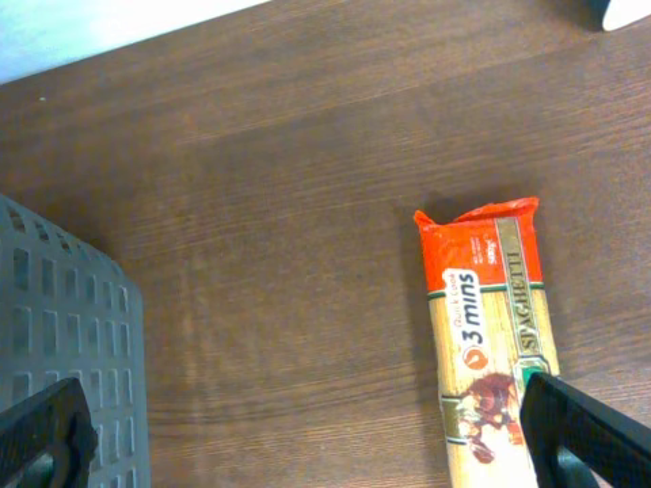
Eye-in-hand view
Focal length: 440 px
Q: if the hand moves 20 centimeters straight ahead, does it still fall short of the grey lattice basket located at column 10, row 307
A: No.
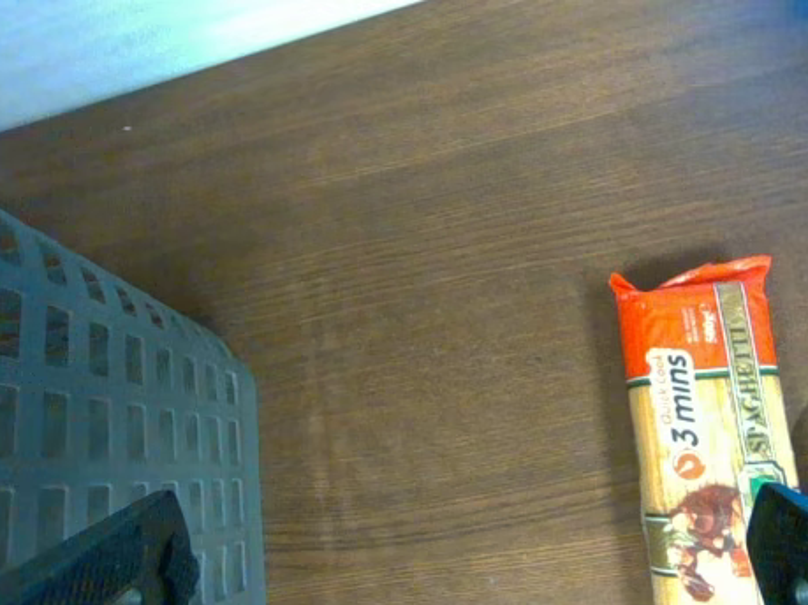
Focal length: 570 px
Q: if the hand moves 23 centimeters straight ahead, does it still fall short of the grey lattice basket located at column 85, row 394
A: No.
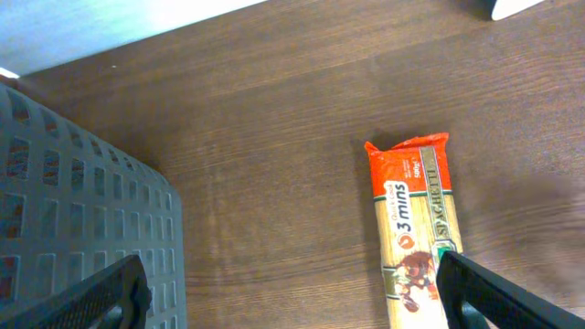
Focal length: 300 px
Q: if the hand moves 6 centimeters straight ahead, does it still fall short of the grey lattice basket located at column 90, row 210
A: Yes.
